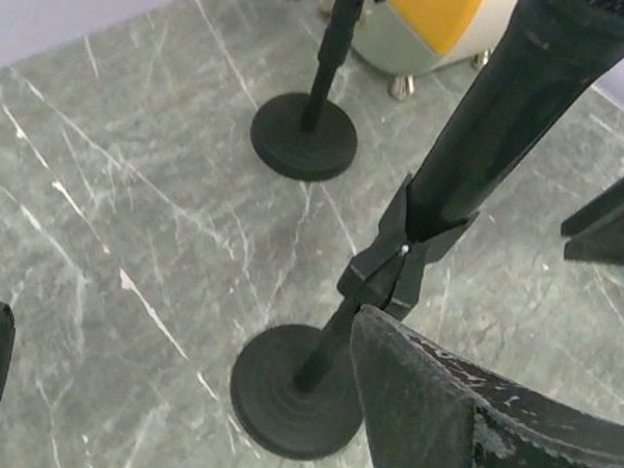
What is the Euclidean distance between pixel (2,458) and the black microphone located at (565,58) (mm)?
around 426 millimetres
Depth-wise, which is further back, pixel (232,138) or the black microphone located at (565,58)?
pixel (232,138)
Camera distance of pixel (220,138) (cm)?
around 61.5 centimetres
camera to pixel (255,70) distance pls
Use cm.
around 67.9 centimetres
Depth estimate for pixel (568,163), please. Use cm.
around 71.5 centimetres
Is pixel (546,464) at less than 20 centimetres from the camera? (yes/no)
yes
